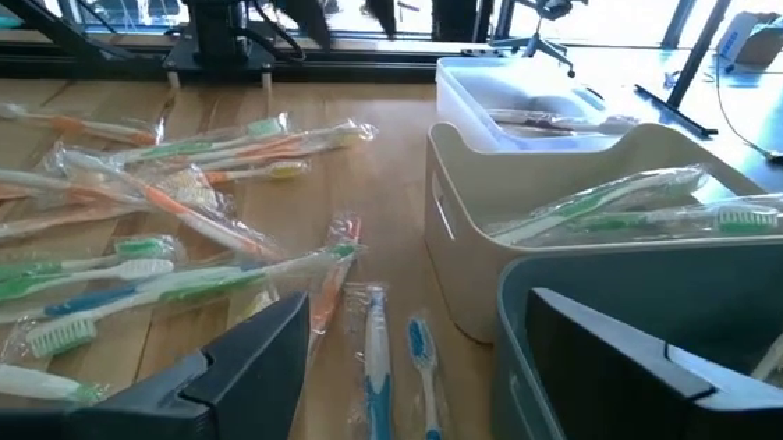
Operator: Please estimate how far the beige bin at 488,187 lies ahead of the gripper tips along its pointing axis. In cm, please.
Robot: About 24.0 cm.
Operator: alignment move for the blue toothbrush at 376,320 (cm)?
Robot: Left by 1.5 cm and down by 8.9 cm.
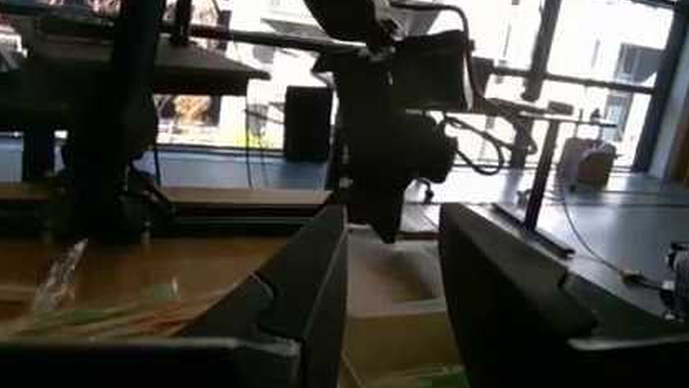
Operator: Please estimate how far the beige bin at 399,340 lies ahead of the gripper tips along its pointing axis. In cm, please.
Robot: About 29.5 cm.
